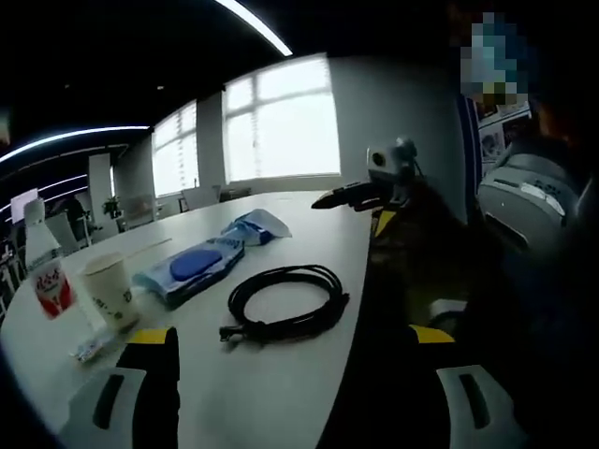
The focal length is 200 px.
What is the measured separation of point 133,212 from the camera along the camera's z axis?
192.9cm

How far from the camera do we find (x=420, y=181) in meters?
0.298

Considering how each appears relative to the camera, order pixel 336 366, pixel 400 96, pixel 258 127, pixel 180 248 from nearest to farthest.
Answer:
pixel 336 366 < pixel 180 248 < pixel 400 96 < pixel 258 127

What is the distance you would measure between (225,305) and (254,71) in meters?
3.336

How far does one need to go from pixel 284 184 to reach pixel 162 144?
3261 millimetres

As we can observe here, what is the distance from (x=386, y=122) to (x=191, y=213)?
7.296ft

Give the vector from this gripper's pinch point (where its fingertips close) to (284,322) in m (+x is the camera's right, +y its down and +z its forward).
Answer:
(-0.009, 0.026, 0.044)

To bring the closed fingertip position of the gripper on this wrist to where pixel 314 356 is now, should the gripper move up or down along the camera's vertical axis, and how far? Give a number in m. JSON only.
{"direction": "down", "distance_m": 0.049}

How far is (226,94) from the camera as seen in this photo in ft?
8.222

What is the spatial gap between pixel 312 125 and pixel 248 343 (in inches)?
103.15

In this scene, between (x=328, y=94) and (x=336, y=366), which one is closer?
(x=336, y=366)

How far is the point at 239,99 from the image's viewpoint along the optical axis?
247.2 cm

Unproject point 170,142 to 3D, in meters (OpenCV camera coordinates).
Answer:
(-2.688, -2.024, 3.224)

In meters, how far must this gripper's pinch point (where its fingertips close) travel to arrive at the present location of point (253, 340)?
0.075

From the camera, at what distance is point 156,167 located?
356.9 centimetres

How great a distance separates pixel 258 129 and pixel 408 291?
2738 mm

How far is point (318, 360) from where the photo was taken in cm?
14.1

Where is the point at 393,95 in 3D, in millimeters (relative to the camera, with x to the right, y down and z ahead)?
(1145, -1697, 1708)

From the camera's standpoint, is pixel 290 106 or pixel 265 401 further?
pixel 290 106

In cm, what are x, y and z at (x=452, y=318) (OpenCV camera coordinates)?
(39.9, 20.7, 36.3)

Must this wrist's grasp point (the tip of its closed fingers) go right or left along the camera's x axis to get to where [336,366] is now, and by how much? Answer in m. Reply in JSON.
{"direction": "right", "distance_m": 0.034}

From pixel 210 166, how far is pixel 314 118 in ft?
6.178

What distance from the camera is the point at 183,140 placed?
10.083 ft

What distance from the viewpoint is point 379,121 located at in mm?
1900

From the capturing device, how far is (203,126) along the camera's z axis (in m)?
2.788

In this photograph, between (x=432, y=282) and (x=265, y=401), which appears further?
(x=432, y=282)

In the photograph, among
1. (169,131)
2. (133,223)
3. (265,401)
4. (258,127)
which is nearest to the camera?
(265,401)
